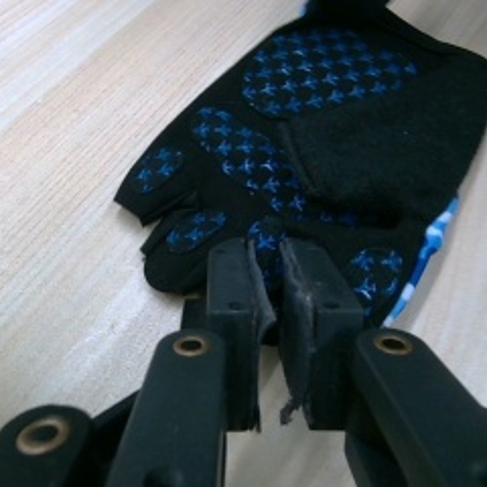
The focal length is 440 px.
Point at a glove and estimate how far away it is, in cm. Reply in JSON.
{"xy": [317, 151], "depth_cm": 11.1}
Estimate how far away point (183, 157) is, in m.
0.116
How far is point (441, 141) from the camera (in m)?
0.117
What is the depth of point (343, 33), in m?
0.152
